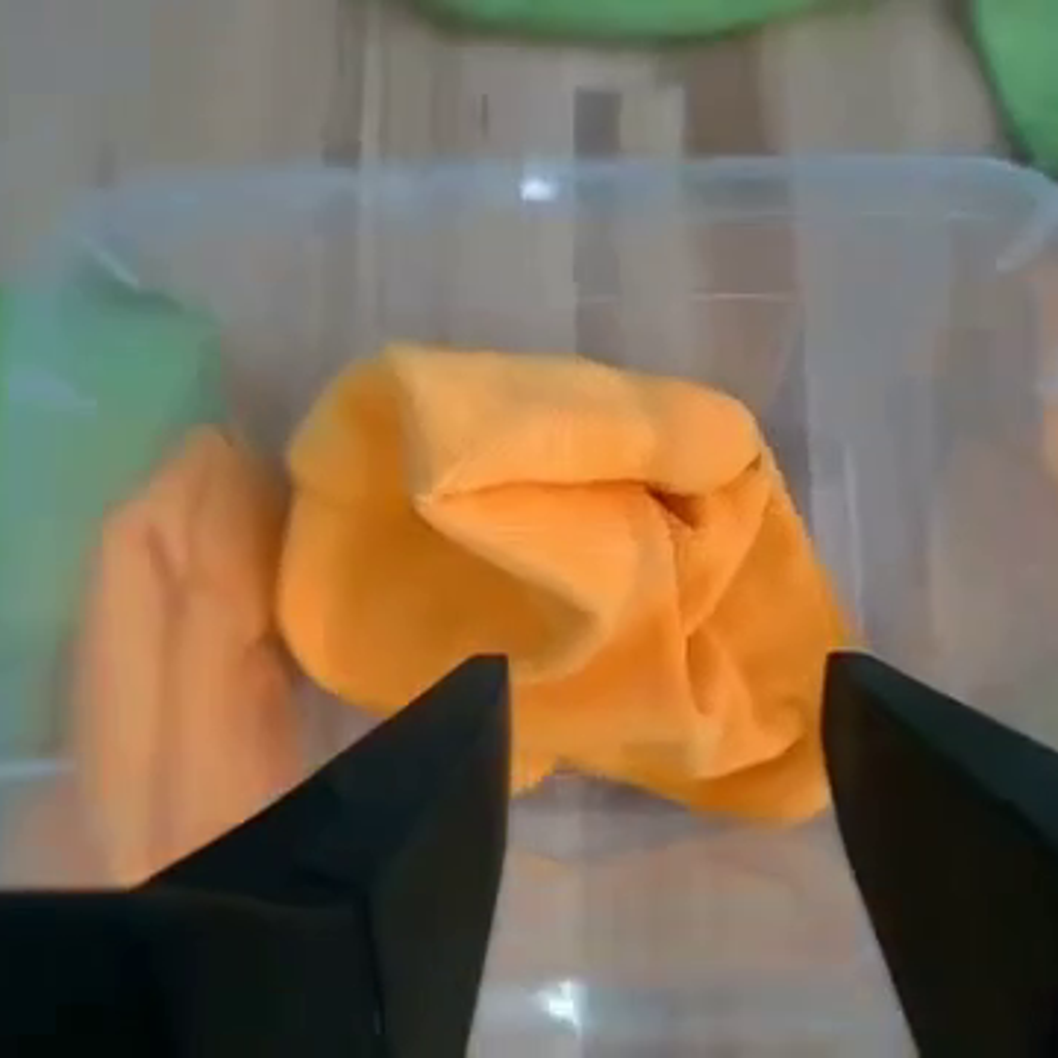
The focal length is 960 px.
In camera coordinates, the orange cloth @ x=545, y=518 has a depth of 26 centimetres.
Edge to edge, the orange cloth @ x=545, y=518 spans 19 centimetres.
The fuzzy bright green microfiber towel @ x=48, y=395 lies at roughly 23 centimetres from the camera.
